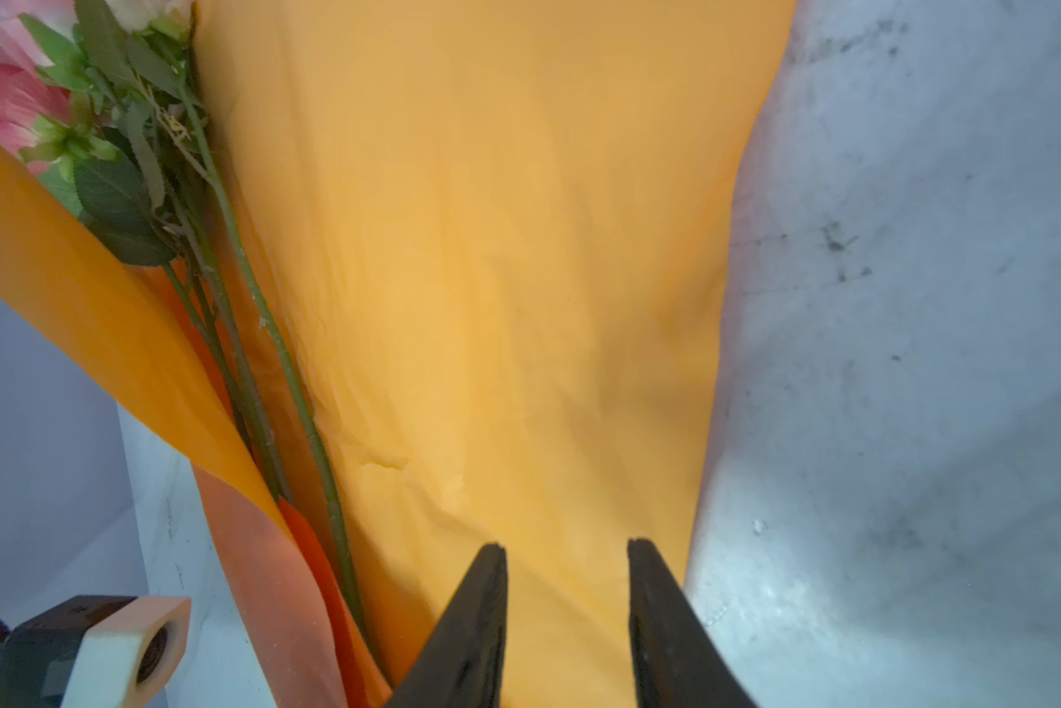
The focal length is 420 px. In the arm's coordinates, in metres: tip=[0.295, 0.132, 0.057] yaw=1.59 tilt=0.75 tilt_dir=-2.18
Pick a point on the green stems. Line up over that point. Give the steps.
Green stems: pixel (287, 367)
Spot straight below the gripper: (632, 499)
Offset right in the image ~ -0.220 m
Offset up in the image ~ 0.018 m
Image right, in the arm's axes = (cos(yaw), sin(yaw)) = (cos(1.59), sin(1.59)) = (-0.019, 1.000)
Image up, in the arm's axes = (-sin(yaw), cos(yaw)) = (-1.000, -0.019)
Move = offset right * image right + offset up * image up = -0.220 * (-0.019, 1.000) + 0.018 * (-1.000, -0.019) = (-0.014, -0.220) m
Goal = tip + move = (0.295, 0.132) + (-0.014, -0.220) = (0.281, -0.088) m
Length of the move = sqrt((-0.014)**2 + (-0.220)**2) = 0.220 m
Lined up before the move (within 0.02 m)? 0.220 >= 0.02, so no
